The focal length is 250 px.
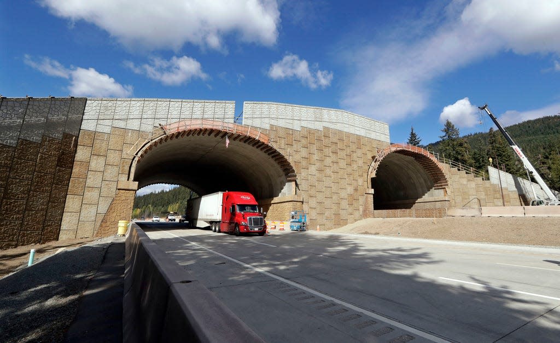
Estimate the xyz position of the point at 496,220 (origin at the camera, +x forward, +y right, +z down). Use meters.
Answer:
(20.84, 17.74, 4.04)

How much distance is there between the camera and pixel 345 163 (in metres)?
31.6

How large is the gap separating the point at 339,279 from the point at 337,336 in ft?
10.8

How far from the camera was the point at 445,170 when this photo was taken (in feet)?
125

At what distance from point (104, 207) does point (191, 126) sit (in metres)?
9.34

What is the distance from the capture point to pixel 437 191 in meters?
38.0

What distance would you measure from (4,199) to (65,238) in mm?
4322

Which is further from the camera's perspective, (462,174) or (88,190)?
(462,174)

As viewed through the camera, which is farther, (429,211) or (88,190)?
(429,211)

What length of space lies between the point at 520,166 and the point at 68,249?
10125 cm

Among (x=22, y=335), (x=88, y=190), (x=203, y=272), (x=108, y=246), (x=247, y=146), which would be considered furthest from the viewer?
(x=247, y=146)

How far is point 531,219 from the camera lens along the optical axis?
19.6m

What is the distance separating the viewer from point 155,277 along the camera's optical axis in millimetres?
3117

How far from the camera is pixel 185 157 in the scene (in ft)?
100

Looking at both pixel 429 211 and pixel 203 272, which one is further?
pixel 429 211

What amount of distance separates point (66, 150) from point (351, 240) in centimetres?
2173

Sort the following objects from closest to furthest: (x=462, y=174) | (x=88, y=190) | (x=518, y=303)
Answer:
1. (x=518, y=303)
2. (x=88, y=190)
3. (x=462, y=174)

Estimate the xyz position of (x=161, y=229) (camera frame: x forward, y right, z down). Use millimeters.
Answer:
(28422, -13243, 6484)

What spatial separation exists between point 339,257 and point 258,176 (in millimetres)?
23000

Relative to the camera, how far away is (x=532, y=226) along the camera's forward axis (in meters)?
18.4

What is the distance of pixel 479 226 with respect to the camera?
20.7 m

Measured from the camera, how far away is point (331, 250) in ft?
41.1

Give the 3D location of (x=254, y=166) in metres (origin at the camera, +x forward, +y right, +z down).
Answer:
(30.91, -3.16, -0.60)
